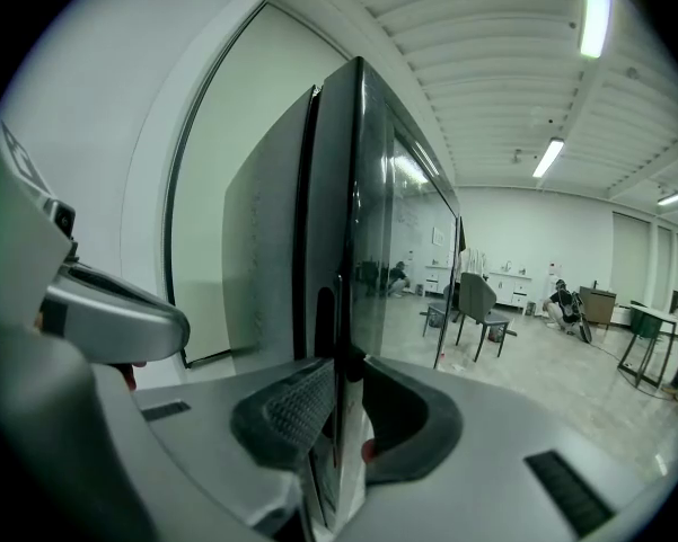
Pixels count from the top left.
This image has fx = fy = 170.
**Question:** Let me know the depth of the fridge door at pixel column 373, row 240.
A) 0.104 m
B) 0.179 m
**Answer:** A

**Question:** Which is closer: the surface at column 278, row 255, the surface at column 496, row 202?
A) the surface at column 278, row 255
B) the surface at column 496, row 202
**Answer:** A

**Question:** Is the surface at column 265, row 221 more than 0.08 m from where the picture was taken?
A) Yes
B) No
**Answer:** A

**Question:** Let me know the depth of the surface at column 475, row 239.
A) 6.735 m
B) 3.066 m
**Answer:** B

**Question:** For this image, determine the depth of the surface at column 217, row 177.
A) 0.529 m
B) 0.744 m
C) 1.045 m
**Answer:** A

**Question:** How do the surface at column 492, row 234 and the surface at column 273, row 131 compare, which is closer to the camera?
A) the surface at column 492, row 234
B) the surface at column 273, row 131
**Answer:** B

